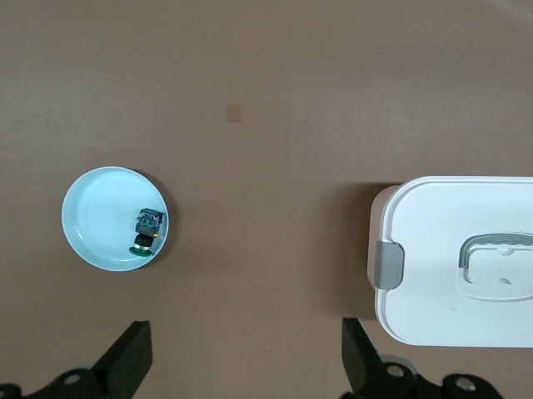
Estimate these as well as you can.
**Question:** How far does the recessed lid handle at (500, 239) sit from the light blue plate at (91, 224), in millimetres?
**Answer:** 644 mm

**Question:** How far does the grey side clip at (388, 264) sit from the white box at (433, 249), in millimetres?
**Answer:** 64 mm

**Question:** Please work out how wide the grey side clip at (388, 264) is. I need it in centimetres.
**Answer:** 3.6 cm

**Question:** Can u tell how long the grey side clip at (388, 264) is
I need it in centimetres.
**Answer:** 6.5 cm

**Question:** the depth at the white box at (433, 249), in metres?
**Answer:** 0.426 m

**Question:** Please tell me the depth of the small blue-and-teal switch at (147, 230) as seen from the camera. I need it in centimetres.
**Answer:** 54.4 cm

